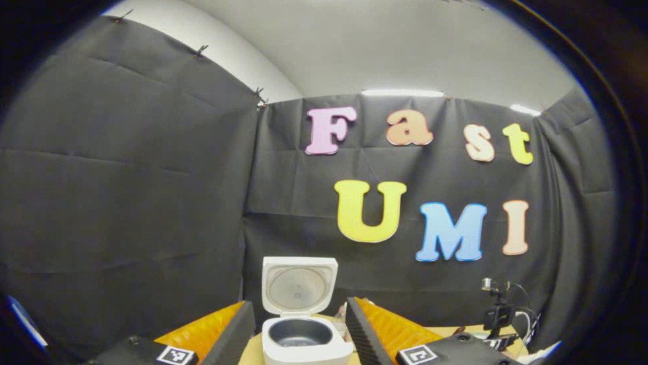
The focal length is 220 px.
Depth check: which is nearer the camera, the surface at x=134, y=277 or the surface at x=253, y=256?
=> the surface at x=134, y=277
From where the camera sits, does the surface at x=149, y=167 lie nearer than the surface at x=275, y=238? (Y/N)
=> Y
In this picture, how far from the camera is the surface at x=333, y=99 (cm)? Roughly is fine.
=> roughly 130 centimetres
Let me know the depth of the surface at x=430, y=136. Measure in cm. Roughly is fine.
=> roughly 103 centimetres
Say the depth of the surface at x=428, y=156. Measure in cm. Roughly is fine.
=> roughly 101 centimetres
I want to know how far the surface at x=275, y=238 is from the surface at x=253, y=256. Measure in cm. Roughly is fine.
=> roughly 19 centimetres
